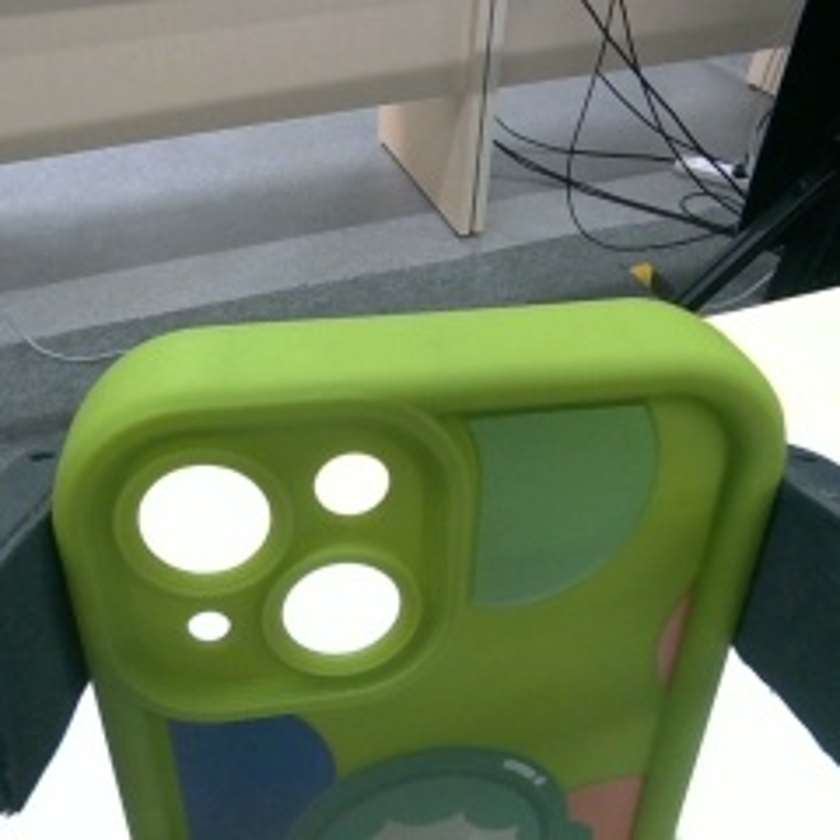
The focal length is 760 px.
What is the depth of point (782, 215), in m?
1.28
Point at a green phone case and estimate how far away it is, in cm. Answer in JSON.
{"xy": [414, 516], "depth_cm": 7.0}
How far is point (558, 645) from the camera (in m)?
0.08
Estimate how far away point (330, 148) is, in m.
2.09
